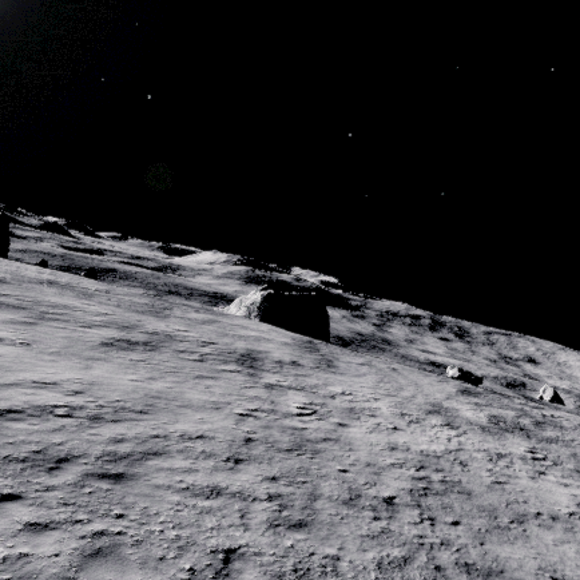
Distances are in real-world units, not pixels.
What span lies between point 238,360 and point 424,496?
15168 mm

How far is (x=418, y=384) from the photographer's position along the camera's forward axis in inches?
1357

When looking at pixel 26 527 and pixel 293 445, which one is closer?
pixel 26 527

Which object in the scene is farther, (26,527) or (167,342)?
(167,342)

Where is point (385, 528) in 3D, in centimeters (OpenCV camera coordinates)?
(212, 553, 1061)

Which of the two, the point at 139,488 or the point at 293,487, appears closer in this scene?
the point at 139,488

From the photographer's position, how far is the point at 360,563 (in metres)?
8.87

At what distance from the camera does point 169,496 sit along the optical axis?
29.9 ft

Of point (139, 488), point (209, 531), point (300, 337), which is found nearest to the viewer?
point (209, 531)

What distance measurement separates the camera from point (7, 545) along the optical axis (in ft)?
20.8

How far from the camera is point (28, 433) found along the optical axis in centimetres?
993

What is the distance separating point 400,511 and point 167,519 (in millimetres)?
6340

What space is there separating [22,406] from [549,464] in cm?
2149

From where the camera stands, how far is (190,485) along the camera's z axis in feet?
32.3

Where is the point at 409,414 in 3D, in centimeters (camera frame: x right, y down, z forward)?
(606, 654, 2376)

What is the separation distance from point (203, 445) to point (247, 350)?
18224 mm

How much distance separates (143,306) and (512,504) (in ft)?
103

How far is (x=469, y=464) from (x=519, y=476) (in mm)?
1885

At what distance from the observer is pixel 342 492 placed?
11905 mm

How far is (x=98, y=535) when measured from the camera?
23.7 feet

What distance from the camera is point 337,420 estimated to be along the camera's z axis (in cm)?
1906

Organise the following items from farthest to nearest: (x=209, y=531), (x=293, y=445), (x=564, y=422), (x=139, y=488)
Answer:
1. (x=564, y=422)
2. (x=293, y=445)
3. (x=139, y=488)
4. (x=209, y=531)

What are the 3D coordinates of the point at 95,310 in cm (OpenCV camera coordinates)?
(-1440, 160, 3010)
